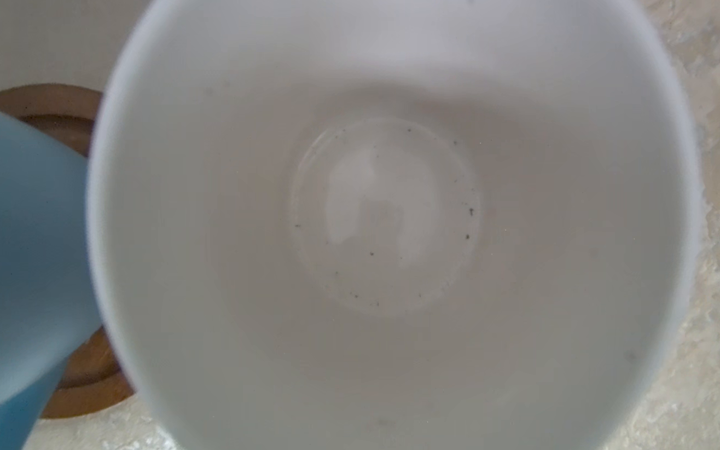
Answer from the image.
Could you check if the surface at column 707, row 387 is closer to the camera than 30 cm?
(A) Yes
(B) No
A

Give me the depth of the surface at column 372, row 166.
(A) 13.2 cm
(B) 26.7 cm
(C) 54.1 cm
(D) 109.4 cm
A

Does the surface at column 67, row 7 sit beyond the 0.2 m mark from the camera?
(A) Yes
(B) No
B

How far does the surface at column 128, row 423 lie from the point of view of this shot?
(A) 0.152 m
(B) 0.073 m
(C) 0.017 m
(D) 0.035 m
A

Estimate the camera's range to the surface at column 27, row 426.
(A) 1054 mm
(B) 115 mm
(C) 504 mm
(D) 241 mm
B

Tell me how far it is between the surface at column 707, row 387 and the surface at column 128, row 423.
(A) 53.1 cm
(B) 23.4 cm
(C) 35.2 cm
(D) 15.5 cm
B

